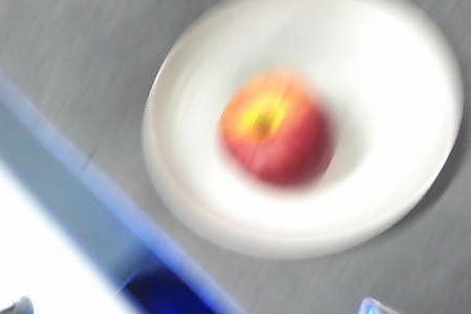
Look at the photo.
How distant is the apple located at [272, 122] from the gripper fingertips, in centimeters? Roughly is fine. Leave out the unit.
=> 16
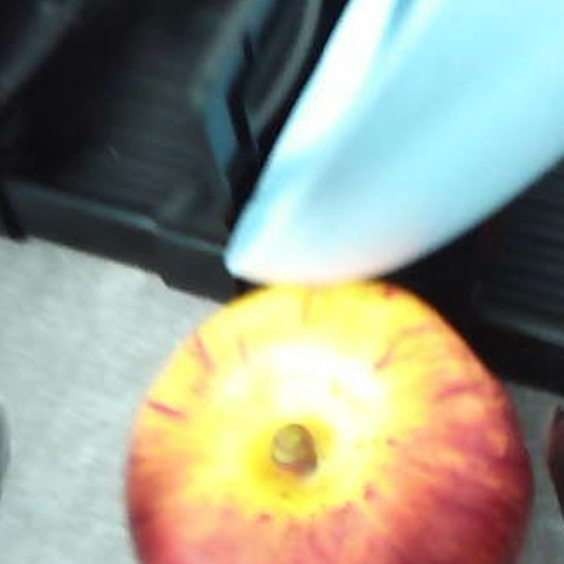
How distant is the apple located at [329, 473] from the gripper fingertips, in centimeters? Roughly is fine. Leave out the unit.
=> 2
